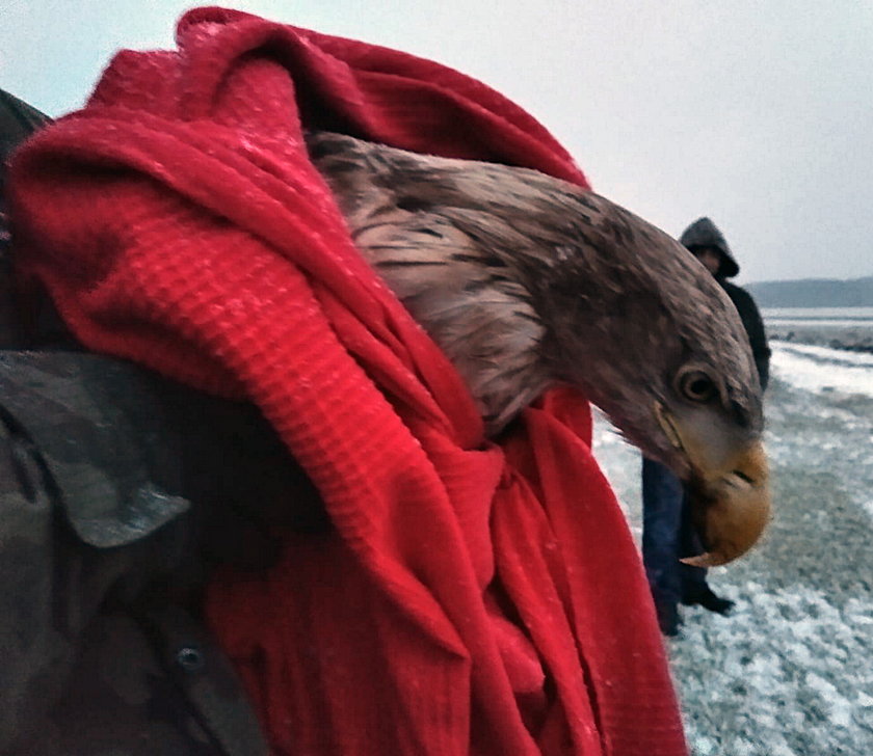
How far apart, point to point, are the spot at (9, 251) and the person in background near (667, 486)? Roughly 315 cm in a straight line.
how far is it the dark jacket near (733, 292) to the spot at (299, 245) ~284 cm
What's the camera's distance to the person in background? Its depth is about 495 cm.
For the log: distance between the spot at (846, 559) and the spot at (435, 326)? ~328 cm
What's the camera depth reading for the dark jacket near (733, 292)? About 481 cm.
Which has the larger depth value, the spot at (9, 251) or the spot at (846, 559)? It's the spot at (846, 559).
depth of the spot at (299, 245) Its depth is about 242 cm.
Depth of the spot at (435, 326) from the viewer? Estimated at 259 cm.
